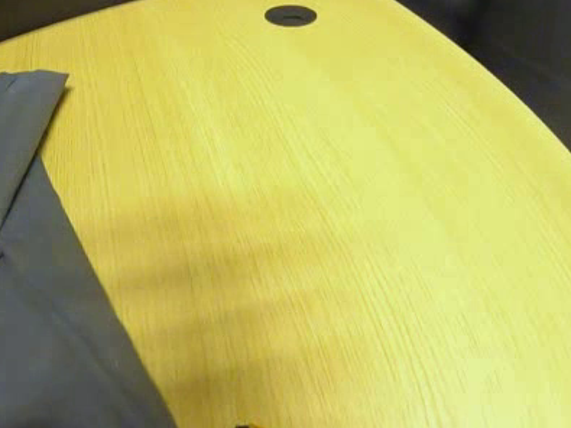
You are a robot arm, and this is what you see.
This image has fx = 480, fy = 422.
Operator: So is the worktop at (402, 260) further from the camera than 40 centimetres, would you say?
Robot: no
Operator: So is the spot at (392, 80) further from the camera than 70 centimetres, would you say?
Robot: no
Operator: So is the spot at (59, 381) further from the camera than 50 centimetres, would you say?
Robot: no
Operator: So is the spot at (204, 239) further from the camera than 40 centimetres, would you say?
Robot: no
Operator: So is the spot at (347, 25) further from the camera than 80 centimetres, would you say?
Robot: no
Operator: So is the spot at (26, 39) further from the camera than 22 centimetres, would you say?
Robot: yes
